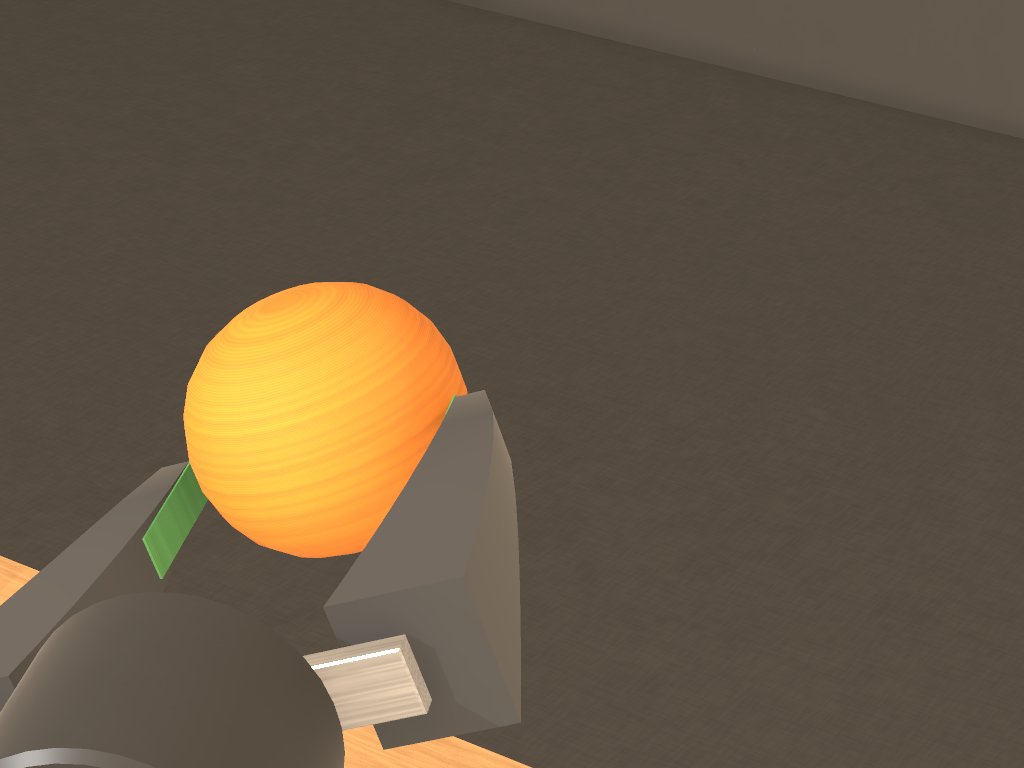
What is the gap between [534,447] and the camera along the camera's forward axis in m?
3.058

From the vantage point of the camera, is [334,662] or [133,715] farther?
[334,662]

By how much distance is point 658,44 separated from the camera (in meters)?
4.401

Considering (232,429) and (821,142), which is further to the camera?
(821,142)

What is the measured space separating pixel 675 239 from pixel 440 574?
3175mm

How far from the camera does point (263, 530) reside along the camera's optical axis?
60.1cm

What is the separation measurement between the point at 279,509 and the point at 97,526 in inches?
1.77

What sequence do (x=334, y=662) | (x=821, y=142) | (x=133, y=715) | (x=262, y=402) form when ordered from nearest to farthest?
1. (x=133, y=715)
2. (x=334, y=662)
3. (x=262, y=402)
4. (x=821, y=142)

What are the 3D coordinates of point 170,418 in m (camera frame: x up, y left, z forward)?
(-0.043, 0.422, 3.106)

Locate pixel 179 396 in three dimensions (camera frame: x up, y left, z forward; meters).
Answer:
(-0.016, 0.418, 3.160)

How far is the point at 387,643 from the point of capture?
49.4 centimetres

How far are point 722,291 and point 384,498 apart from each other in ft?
9.562

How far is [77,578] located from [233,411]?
0.055m

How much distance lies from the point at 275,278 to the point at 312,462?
9.600 ft

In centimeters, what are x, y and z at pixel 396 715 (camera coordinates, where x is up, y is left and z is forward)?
(-6.6, 2.3, 49.8)

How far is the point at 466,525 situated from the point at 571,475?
97.65 inches

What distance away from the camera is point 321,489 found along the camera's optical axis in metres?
0.588

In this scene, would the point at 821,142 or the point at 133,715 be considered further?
the point at 821,142

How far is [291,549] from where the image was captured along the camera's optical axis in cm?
60.6

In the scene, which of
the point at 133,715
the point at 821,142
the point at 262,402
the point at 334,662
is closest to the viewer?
the point at 133,715

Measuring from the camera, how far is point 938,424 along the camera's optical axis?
3.136 m

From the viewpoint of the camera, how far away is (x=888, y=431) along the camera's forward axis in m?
3.116

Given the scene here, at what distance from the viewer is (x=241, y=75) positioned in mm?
4245
